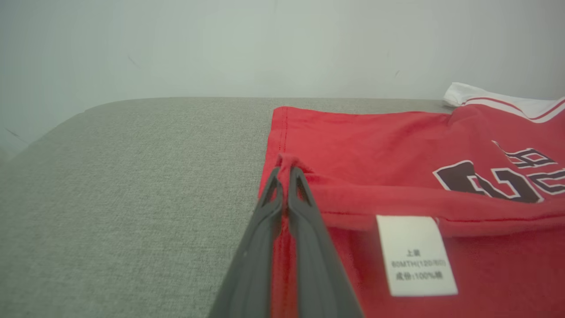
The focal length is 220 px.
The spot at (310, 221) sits 7.4 centimeters from the camera.
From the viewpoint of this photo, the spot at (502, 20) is 40.1 centimeters away.
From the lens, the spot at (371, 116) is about 27.2 centimeters away.
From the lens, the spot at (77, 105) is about 52.2 centimeters away.
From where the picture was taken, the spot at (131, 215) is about 15.6 centimeters away.
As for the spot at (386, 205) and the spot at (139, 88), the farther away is the spot at (139, 88).
